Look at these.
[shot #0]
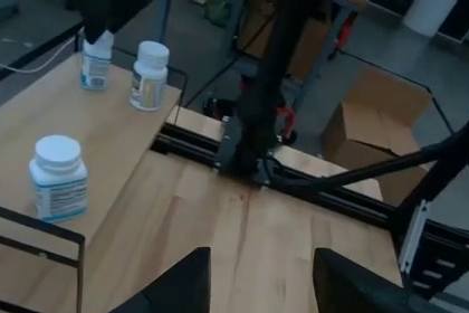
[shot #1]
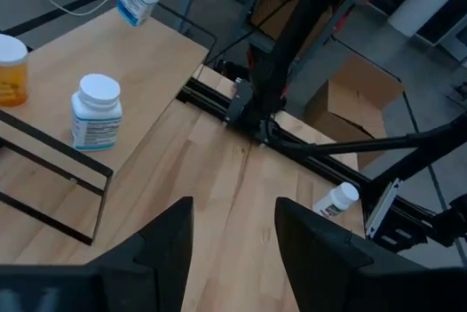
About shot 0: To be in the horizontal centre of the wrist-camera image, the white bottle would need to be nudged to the right.
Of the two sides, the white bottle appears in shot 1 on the left.
